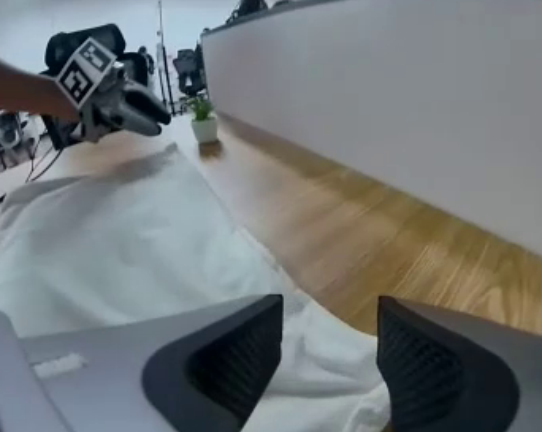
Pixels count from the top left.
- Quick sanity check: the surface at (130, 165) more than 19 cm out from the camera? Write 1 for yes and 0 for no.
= 1
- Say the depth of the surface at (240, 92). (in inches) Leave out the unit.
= 21.9
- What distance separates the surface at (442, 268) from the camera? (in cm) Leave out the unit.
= 17.1
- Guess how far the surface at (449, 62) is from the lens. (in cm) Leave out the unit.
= 15.7
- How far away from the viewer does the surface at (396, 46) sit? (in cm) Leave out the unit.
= 19.5
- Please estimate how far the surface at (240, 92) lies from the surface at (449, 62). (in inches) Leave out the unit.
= 19.6
